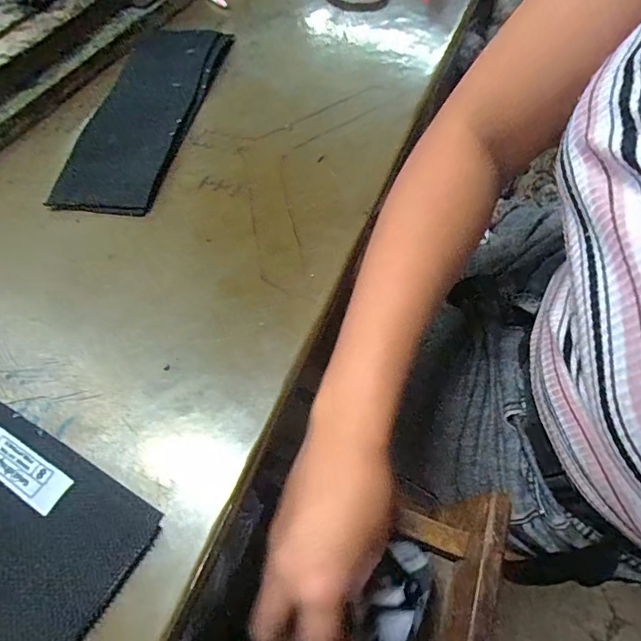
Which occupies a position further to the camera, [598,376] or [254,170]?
[254,170]

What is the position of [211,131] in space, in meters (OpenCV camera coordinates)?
(-0.095, -0.164, 0.391)

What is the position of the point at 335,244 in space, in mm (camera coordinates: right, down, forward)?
(11, -53, 314)

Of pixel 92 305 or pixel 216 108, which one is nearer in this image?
pixel 92 305

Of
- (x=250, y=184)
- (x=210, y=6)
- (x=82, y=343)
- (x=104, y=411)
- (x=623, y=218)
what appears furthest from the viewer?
(x=210, y=6)

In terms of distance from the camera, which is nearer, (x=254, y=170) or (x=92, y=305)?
(x=92, y=305)

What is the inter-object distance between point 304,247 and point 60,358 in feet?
0.555

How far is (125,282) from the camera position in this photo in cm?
30.3

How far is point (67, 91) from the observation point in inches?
17.15

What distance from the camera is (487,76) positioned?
10.51 inches

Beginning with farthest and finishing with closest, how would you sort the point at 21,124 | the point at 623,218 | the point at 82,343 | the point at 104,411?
the point at 21,124 > the point at 82,343 > the point at 104,411 > the point at 623,218

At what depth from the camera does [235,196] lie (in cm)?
34.5

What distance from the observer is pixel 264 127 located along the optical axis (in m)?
0.390

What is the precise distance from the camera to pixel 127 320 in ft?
0.933

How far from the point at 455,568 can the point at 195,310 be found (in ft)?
0.774

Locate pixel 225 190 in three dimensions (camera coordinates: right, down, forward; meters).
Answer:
(-0.073, -0.101, 0.349)

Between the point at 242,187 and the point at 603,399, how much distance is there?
0.278m

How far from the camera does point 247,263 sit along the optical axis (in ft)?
1.008

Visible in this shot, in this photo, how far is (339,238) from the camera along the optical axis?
317 mm

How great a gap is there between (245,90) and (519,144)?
26.6 centimetres

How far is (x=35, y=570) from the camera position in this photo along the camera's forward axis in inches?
8.21

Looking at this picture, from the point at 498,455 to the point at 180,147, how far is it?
1.212ft

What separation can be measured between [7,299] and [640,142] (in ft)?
1.189
